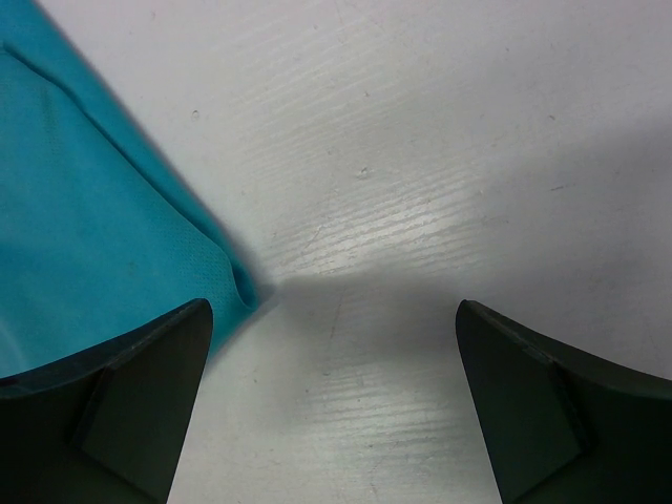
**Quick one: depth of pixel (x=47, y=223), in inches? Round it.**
8 in

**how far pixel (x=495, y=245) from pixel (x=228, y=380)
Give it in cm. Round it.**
13 cm

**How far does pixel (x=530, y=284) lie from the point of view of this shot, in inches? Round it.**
6 in

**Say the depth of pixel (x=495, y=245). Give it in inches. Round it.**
6 in

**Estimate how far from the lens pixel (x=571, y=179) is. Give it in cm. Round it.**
14 cm

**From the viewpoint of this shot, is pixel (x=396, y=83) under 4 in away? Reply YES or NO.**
NO

